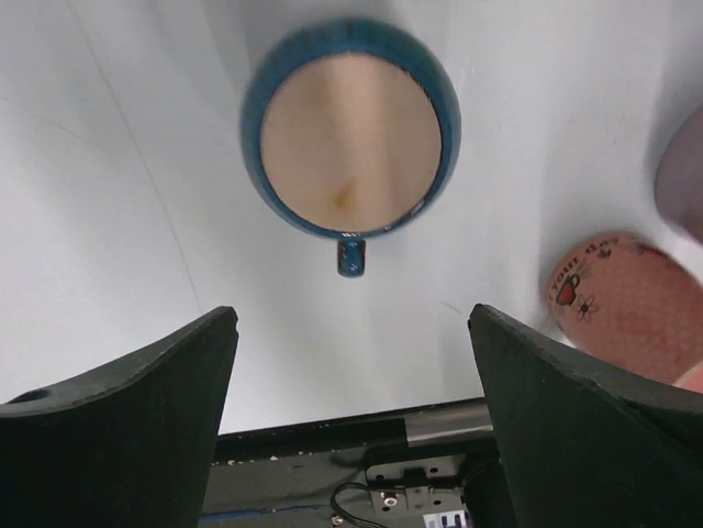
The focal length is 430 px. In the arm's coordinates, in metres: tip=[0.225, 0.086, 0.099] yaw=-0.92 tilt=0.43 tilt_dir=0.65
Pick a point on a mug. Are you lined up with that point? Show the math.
Mug: at (349, 129)
Spot straight below the gripper: (353, 264)
Gap right in the picture ≈ 0.000 m
Gap up in the picture ≈ 0.060 m
Picture right, in the arm's axes = (cos(yaw), sin(yaw)) = (cos(-0.92), sin(-0.92)) = (0.606, -0.796)
Picture up, in the arm's axes = (-sin(yaw), cos(yaw)) = (0.796, 0.606)
Move = gap right × picture right + gap up × picture up = 0.000 × (0.606, -0.796) + 0.060 × (0.796, 0.606) = (0.048, 0.036) m
Target = tip + move = (0.225, 0.086) + (0.048, 0.036) = (0.273, 0.122) m
Length of the move = √(0.048² + 0.036²) = 0.060 m
Lined up (within 0.02 m)? 0.060 ≥ 0.02, so no
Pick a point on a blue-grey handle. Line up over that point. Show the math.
Blue-grey handle: at (349, 250)
Spot straight below the gripper: (353, 264)
Gap right in the picture ≈ -0.001 m
Gap up in the picture ≈ 0.007 m
Picture right, in the arm's axes = (cos(yaw), sin(yaw)) = (cos(-0.92), sin(-0.92)) = (0.606, -0.796)
Picture up, in the arm's axes = (-sin(yaw), cos(yaw)) = (0.796, 0.606)
Move = gap right × picture right + gap up × picture up = -0.001 × (0.606, -0.796) + 0.007 × (0.796, 0.606) = (0.005, 0.005) m
Target = tip + move = (0.225, 0.086) + (0.005, 0.005) = (0.230, 0.091) m
Length of the move = √(0.005² + 0.005²) = 0.007 m
Lined up to begin with (within 0.02 m)? 0.007 < 0.02, so yes
